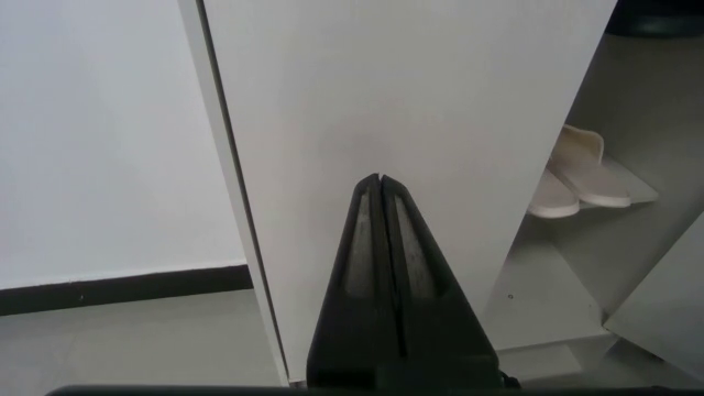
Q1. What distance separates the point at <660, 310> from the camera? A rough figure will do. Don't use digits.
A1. twenty-one inches

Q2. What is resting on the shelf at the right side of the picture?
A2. A pair of pale slippers

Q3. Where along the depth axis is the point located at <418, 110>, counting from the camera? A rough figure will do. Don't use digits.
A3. eleven inches

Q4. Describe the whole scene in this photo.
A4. A black two-fingered gripper points toward a plain white cabinet panel. On the right, the cabinet is open and holds a pair of pale slippers on a shelf, with something dark above them. On the left there is a white wall with a black baseboard above a grey floor.

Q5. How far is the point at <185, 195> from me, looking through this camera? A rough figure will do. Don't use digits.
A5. twenty-five inches

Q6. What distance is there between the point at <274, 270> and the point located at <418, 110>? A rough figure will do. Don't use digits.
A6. nine inches

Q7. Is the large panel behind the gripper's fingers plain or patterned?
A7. It is plain white, with no printed pattern.

